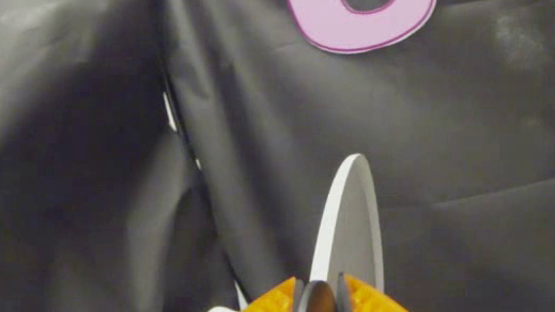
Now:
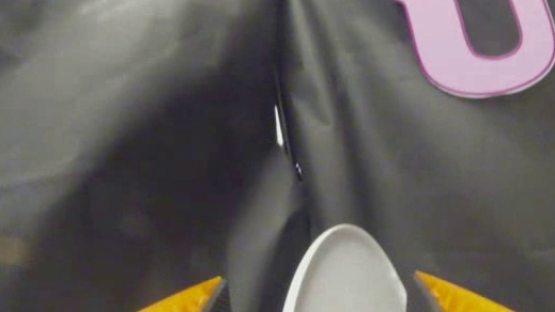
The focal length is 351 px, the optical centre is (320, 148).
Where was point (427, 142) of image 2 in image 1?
[313, 105]
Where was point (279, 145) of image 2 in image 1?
[171, 128]
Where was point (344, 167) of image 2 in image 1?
[231, 140]
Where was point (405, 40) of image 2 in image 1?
[283, 6]
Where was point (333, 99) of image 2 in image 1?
[212, 74]
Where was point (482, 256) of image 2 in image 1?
[390, 214]
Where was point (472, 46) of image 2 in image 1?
[347, 3]
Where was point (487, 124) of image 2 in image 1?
[372, 78]
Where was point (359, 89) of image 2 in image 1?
[240, 61]
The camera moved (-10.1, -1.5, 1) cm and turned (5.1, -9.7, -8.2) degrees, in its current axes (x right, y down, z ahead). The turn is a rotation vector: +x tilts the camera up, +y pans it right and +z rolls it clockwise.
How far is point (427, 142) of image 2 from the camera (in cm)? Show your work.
Same point in image 1: (313, 105)
Lens distortion: too large to triangulate
Estimated depth ≈ 67.8 cm
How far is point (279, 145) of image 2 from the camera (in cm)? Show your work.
Same point in image 1: (171, 128)
Lens distortion: too large to triangulate
Estimated depth ≈ 63.8 cm
